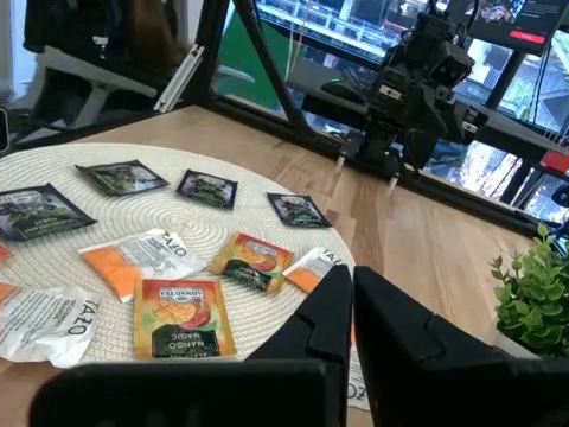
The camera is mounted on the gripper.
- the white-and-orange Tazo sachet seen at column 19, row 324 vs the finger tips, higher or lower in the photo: lower
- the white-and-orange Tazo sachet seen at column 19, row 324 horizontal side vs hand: left
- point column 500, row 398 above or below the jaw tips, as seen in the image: below
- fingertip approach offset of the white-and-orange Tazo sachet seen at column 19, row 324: 9.1 cm
